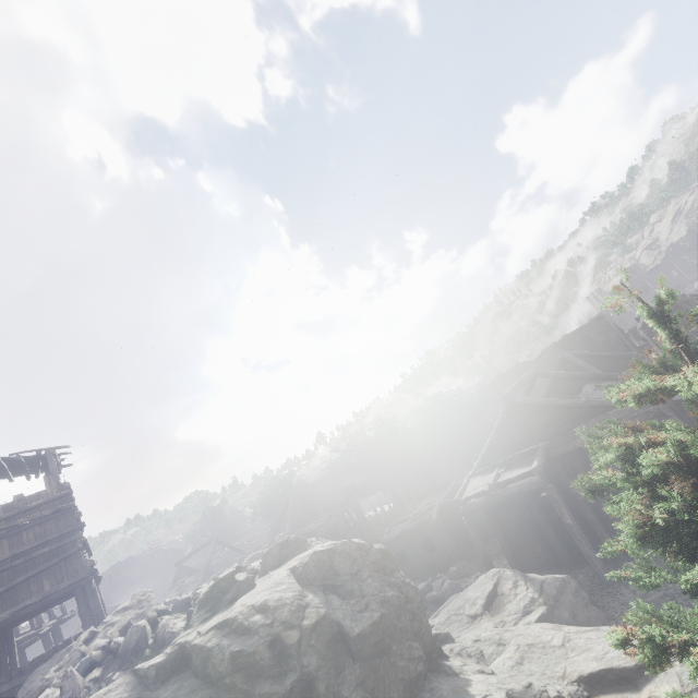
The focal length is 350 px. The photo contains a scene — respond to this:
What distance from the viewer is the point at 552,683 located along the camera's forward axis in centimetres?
809

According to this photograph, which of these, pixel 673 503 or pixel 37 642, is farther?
pixel 37 642

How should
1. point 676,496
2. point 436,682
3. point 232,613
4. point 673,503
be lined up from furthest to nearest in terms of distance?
1. point 436,682
2. point 232,613
3. point 676,496
4. point 673,503

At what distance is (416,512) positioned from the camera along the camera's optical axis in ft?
88.2

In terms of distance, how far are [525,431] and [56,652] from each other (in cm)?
2077

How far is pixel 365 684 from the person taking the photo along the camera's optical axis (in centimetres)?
692

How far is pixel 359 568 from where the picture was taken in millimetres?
9117

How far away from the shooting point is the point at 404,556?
1030 inches

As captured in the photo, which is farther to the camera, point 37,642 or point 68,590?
point 37,642

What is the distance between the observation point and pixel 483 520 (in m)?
24.2

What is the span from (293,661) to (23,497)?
47.6ft

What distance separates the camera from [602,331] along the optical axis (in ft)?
110

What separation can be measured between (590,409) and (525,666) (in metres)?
10.4

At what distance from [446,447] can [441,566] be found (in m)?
16.6

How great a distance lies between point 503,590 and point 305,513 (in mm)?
24827

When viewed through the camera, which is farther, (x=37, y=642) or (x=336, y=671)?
(x=37, y=642)

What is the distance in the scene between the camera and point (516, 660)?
9438 mm

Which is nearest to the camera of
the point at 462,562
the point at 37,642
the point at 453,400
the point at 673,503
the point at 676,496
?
the point at 673,503

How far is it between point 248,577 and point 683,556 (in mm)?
9178

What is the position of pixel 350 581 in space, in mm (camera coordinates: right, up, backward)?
(41, -5859, -8781)

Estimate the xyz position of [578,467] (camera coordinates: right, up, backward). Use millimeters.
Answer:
(10448, -5385, -15883)

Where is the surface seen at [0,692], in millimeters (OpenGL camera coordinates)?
(-11209, -11034, -11227)

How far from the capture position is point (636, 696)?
714 centimetres
